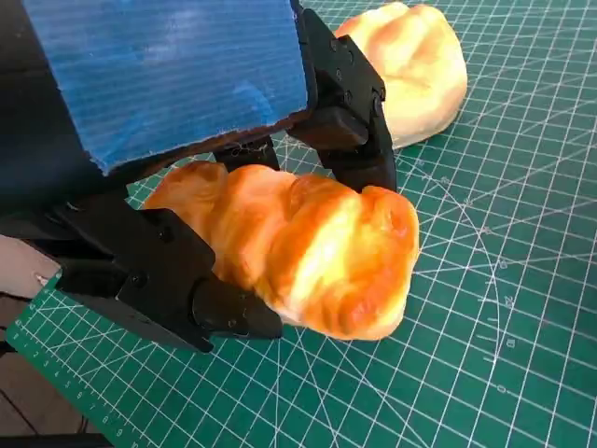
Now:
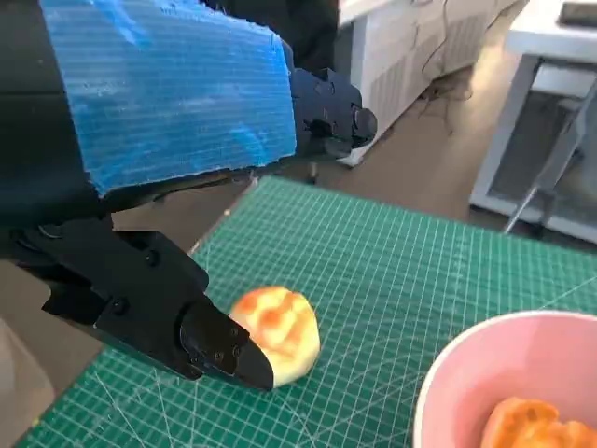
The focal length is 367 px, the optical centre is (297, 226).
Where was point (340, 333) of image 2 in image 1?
[496, 79]
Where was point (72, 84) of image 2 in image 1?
moved
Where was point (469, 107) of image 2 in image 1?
out of view
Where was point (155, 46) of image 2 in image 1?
moved
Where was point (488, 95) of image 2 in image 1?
out of view
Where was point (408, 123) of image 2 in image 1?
out of view
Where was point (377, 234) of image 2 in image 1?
out of view
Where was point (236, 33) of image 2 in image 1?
moved
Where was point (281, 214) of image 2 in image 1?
out of view
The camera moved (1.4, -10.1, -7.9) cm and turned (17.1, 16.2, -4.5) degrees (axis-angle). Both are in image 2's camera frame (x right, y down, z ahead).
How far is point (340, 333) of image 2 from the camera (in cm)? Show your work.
Same point in image 1: (496, 79)
Lens distortion: small
Corrected for the turn = (496, 79) rotated by (-17.1, -16.2, 4.5) degrees = (374, 214)
Shift in y = 214 - 333 = -119 px
Pixels from centre = 214 - 226 = -12 px
Depth = (focal length * move down - pixels from centre * move ahead) / shift = (367 * (-10.1) - (-12) * (-7.9)) / (-119) = (-3706.7 - 94.8) / (-119) = -3801.5 / (-119) = 31.9 cm
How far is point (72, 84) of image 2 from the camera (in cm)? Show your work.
Same point in image 1: it moved, so can't triangulate
Depth: about 5.0 cm
